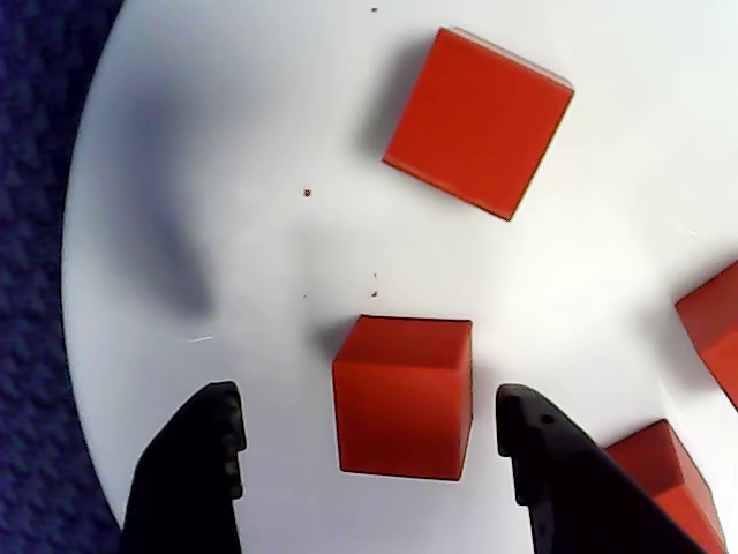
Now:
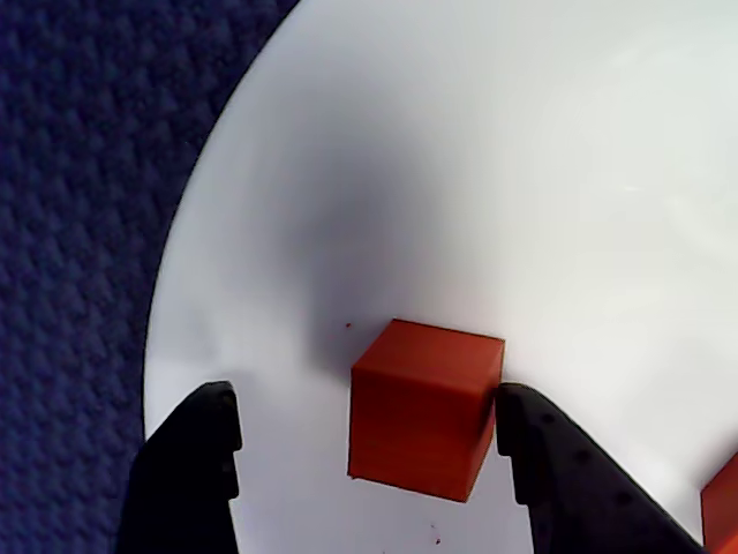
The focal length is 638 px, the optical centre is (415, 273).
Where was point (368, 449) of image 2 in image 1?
moved
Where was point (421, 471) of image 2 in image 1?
moved
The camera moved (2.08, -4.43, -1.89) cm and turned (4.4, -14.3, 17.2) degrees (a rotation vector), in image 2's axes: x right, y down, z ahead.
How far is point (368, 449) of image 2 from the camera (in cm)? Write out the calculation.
In image 1: it moved, so can't triangulate
Estimated depth ≈ 11.5 cm
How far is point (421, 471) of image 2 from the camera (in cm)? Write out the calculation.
In image 1: it moved, so can't triangulate
Estimated depth ≈ 11.3 cm
